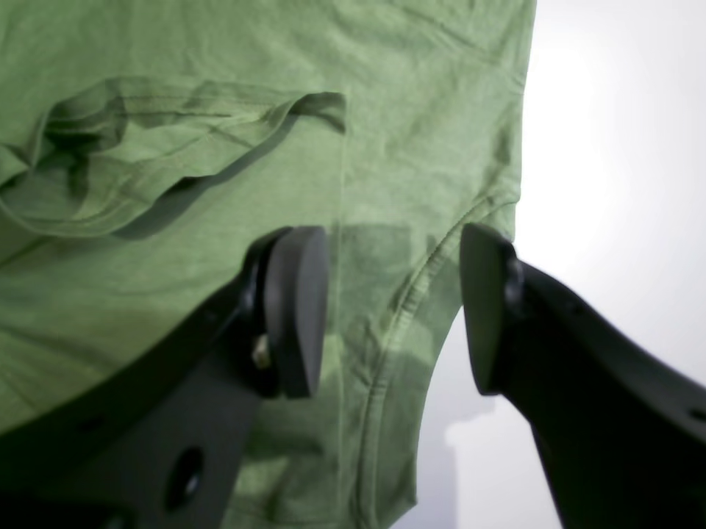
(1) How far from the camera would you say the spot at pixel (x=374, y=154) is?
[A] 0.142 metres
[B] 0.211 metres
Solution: B
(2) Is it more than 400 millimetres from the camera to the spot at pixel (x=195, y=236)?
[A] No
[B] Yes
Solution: A
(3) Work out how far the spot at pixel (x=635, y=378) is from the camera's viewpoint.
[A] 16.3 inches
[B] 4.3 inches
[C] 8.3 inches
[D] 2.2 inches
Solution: D
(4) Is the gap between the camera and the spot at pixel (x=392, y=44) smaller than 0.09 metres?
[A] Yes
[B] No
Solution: B
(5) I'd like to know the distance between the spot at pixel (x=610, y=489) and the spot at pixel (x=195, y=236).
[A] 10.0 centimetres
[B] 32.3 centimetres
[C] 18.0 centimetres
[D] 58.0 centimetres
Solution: C
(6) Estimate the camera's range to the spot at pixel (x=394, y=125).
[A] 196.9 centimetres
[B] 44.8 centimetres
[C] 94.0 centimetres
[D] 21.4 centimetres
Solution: D
